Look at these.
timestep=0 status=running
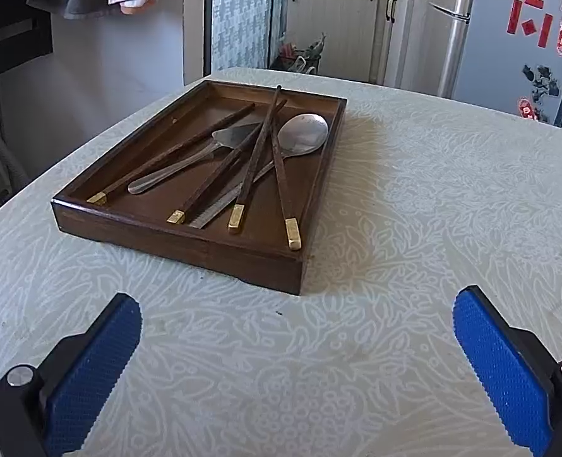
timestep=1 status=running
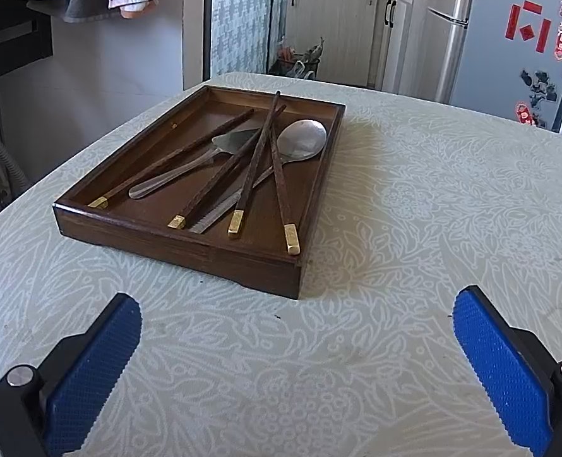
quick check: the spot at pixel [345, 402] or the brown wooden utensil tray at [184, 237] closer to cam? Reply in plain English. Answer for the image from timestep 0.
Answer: Comparing the spot at pixel [345, 402] and the brown wooden utensil tray at [184, 237], the smaller distance from the camera belongs to the spot at pixel [345, 402].
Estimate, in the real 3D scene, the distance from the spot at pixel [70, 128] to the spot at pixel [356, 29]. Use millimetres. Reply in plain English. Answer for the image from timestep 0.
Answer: Taking depth into account, the spot at pixel [70, 128] and the spot at pixel [356, 29] are 1772 mm apart.
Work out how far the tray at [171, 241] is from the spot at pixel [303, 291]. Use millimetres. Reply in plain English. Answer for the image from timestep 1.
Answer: From the tray at [171, 241] to the spot at pixel [303, 291] it is 88 mm.
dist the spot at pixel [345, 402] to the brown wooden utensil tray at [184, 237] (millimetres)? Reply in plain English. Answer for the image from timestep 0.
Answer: The estimated distance from the brown wooden utensil tray at [184, 237] to the spot at pixel [345, 402] is 131 mm.
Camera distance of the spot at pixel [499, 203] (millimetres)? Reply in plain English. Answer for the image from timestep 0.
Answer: The estimated depth of the spot at pixel [499, 203] from the camera is 327 mm.
